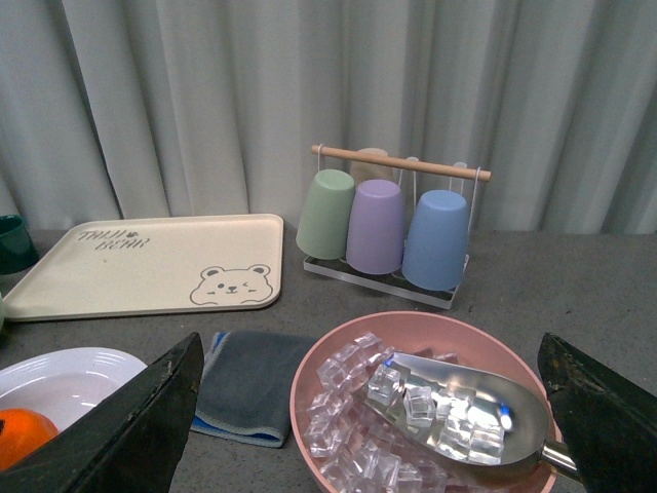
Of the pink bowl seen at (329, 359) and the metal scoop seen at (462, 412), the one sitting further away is the pink bowl.
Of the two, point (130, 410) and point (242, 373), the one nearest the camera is point (130, 410).
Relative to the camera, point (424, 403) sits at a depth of 32.4 cm.
